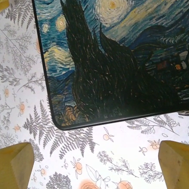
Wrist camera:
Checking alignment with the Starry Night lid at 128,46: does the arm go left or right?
right
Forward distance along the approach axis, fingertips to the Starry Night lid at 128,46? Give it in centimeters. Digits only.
5.6
